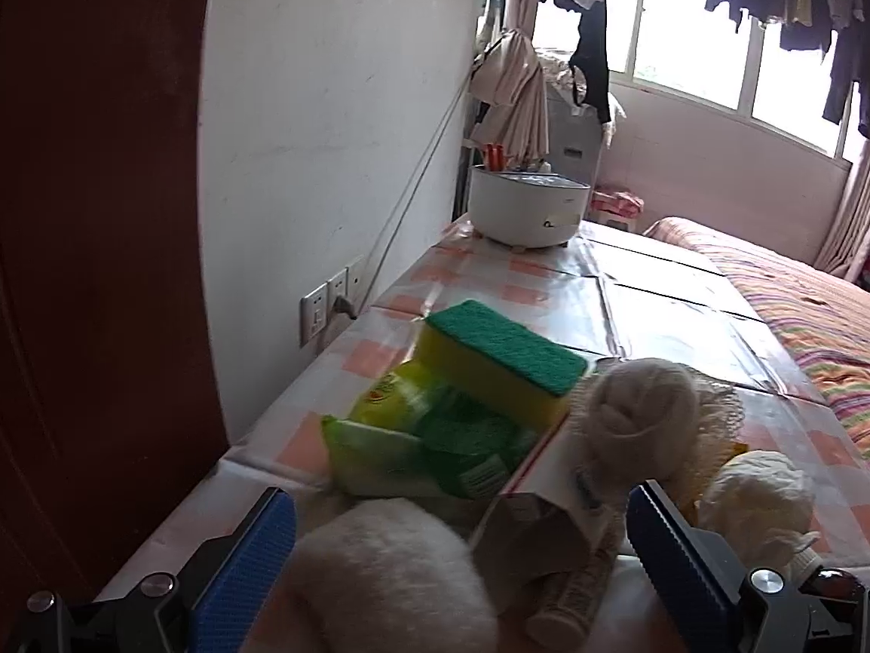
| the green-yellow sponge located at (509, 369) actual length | 9 centimeters. |
